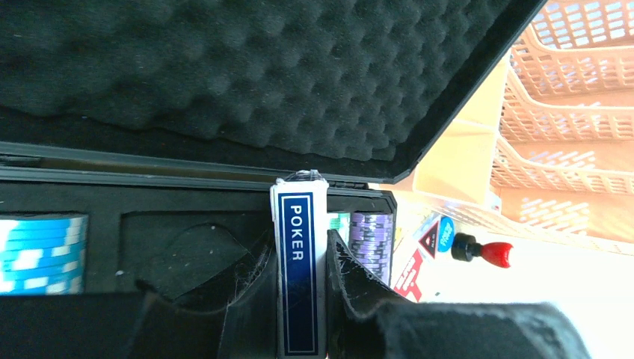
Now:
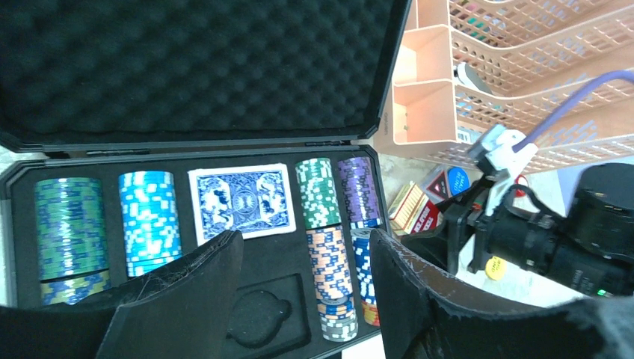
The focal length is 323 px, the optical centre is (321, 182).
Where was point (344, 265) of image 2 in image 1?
out of view
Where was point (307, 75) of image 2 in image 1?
[355, 81]
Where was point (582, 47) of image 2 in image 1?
[607, 128]
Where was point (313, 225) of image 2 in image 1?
hidden
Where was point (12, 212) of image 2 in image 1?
out of view
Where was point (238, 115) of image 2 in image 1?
[237, 119]
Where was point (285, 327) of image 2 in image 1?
out of view
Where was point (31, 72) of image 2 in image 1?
out of view
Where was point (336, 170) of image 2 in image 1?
[349, 224]
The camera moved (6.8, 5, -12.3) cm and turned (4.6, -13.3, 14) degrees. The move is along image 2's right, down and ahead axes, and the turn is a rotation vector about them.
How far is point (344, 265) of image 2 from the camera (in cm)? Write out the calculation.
Same point in image 1: out of view, so can't triangulate
Estimated depth ≈ 31.5 cm
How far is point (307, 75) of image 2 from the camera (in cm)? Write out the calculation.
Same point in image 1: (355, 81)
Lens distortion: small
Corrected for the turn = (355, 81) rotated by (-4.6, 13.3, -14) degrees = (408, 90)
Disparity in x = 408 − 307 = 101 px
Pixels from centre = 408 − 321 = 87 px
Depth = (focal length × move right − pixels from centre × move ahead) ÷ disparity = (323 × 6.8 − 87 × (-12.3)) ÷ 101 = (2196.4 − (-1070.1)) ÷ 101 = 3266.5 ÷ 101 = 32.3 cm
